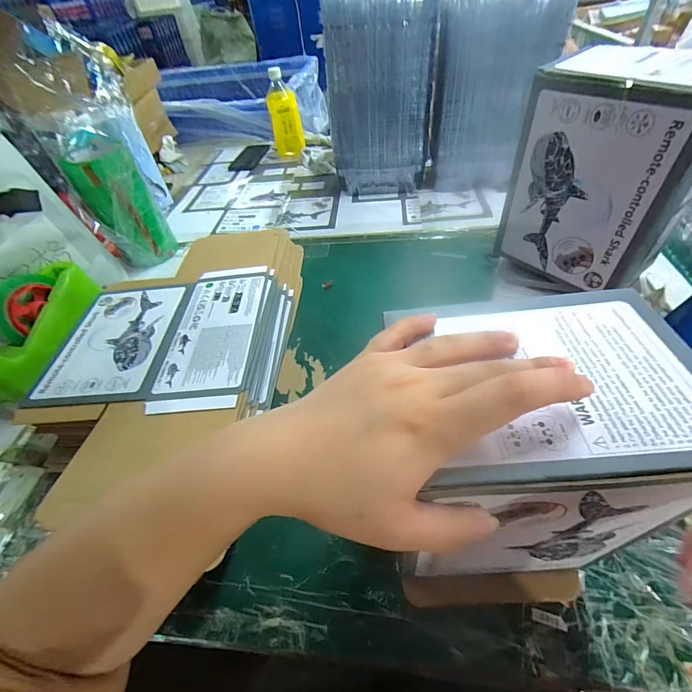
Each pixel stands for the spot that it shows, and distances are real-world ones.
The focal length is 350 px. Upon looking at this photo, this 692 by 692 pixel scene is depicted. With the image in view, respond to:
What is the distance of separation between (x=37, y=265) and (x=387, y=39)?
0.653m

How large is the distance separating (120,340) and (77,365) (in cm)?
5.3

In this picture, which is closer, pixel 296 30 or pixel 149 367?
pixel 149 367

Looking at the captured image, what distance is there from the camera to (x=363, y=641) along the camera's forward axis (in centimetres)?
28.1

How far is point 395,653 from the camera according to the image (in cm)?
27.6

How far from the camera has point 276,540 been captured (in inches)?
13.29

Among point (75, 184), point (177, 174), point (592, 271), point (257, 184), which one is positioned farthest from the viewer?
point (177, 174)

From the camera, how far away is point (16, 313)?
460mm

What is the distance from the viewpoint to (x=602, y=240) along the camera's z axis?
1.181 ft

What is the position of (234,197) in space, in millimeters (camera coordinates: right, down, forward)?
(-274, -363, 859)

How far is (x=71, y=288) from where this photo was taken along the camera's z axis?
0.494 meters

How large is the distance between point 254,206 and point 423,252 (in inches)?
16.69

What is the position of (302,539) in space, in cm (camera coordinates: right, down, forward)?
(-4.1, 18.4, 33.4)

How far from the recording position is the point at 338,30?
0.588 m

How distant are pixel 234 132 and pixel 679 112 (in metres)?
1.152

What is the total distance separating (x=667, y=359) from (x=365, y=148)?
2.270 ft

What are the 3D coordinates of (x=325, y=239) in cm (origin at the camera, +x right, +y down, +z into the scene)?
(-4.0, -21.1, 69.5)

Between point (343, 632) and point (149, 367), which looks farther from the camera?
point (149, 367)

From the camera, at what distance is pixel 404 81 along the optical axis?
0.627 m

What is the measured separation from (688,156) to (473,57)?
467 millimetres

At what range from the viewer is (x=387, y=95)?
64.2 cm

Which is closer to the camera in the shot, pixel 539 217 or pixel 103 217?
pixel 539 217

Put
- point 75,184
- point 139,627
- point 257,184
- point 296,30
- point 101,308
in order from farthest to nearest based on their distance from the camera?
point 296,30 → point 257,184 → point 75,184 → point 101,308 → point 139,627
